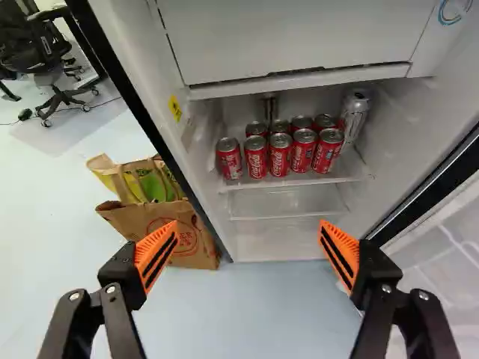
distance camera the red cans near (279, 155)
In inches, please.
I'd say 16.2 in.

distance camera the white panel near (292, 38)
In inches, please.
I'd say 8.9 in.

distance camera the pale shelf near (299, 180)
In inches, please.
I'd say 17.9 in.

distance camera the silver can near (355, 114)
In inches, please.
I'd say 16.1 in.

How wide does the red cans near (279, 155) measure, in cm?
The red cans near (279, 155): about 4.6 cm.

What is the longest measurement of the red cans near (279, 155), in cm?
11.0 cm or so.

